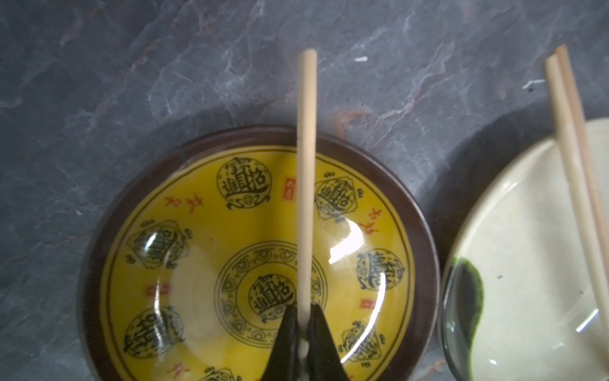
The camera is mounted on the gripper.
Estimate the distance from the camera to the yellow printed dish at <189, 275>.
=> 9.6 centimeters
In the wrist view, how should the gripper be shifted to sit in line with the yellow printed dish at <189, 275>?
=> left: 5.1 centimeters, then up: 1.4 centimeters
